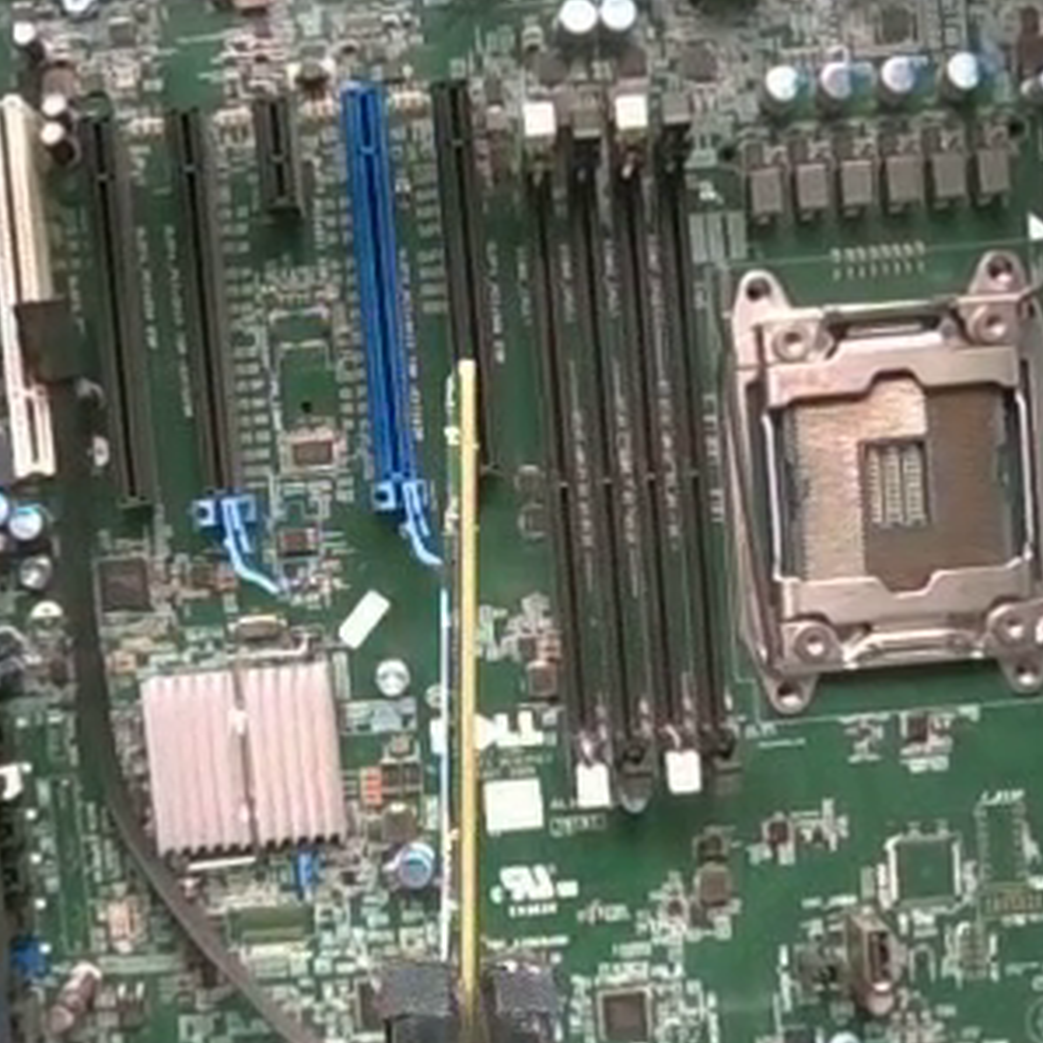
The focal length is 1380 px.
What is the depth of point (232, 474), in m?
0.32
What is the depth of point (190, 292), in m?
0.32
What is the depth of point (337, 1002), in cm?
33.3
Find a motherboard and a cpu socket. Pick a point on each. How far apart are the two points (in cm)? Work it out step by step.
Motherboard: pixel (820, 187), depth ≈ 31.4 cm
Cpu socket: pixel (897, 519), depth ≈ 31.9 cm
Offset across the image ≈ 7.8 cm
Depth offset = 31.9 - 31.4 = 0.5 cm
Straight-line distance = √(offset across the image² + depth offset²) = √(7.8² + 0.5²) = 7.8 cm
